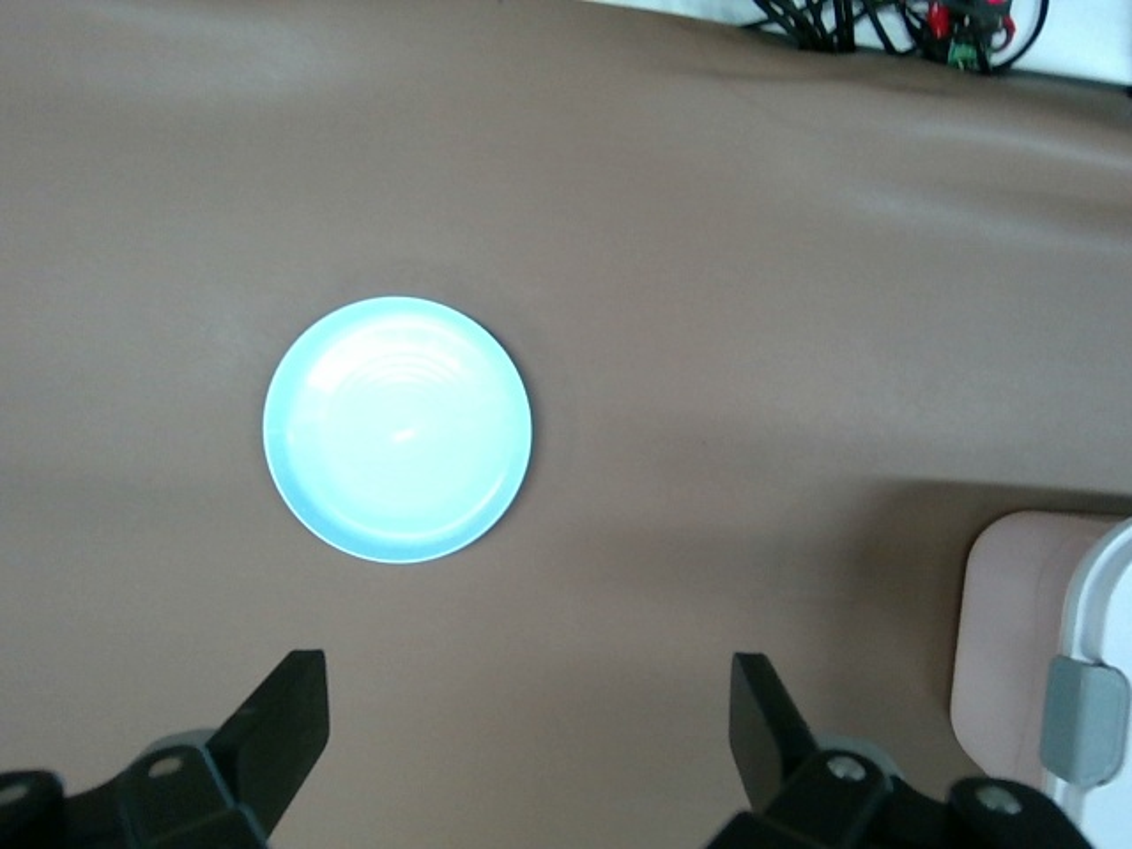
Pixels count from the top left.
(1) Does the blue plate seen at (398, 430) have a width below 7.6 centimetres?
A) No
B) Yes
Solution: A
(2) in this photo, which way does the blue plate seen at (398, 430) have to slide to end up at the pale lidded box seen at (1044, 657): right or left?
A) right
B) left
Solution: A
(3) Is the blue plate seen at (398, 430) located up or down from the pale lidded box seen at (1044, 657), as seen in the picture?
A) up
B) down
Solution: A
